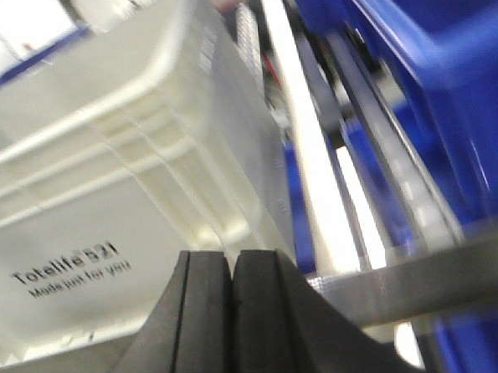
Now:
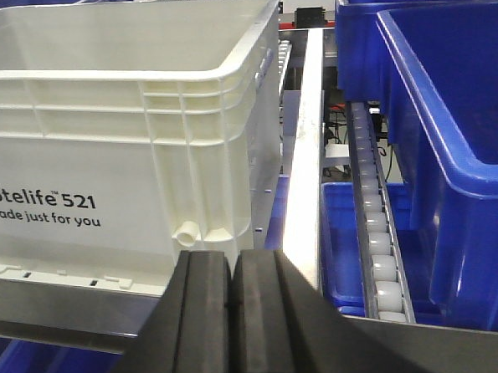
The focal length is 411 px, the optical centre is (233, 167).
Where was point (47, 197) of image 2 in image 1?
[73, 260]
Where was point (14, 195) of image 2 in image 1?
[45, 270]
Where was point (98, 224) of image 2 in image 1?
[128, 266]
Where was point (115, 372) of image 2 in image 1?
on the gripper
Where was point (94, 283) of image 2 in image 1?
hidden
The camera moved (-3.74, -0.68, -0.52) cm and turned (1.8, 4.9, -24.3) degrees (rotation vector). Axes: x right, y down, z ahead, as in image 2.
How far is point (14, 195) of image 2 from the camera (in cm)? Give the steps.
In image 1: (45, 270)
Lens distortion: small
With the camera's turn undone = (45, 270) rotated by (-1.8, -4.9, 24.3) degrees = (-30, 190)
Disparity in x = -30 − 14 = -44 px
Pixels from centre = -30 − 233 = -263 px
Depth = (focal length × move right − pixels from centre × move ahead) / disparity = (411 × (-3.74) − (-263) × (-0.52)) / (-44) = (-1537.14 − 136.76) / (-44) = -1673.9 / (-44) = 38.0 cm
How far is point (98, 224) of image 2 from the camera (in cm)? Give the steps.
In image 1: (128, 266)
Lens distortion: small
With the camera's turn undone = (128, 266) rotated by (-1.8, -4.9, 24.3) degrees = (54, 221)
Disparity in x = 54 − 98 = -44 px
Pixels from centre = 54 − 233 = -179 px
Depth = (focal length × move right − pixels from centre × move ahead) / disparity = (411 × (-3.74) − (-179) × (-0.52)) / (-44) = (-1537.14 − 93.08) / (-44) = -1630.22 / (-44) = 37.1 cm
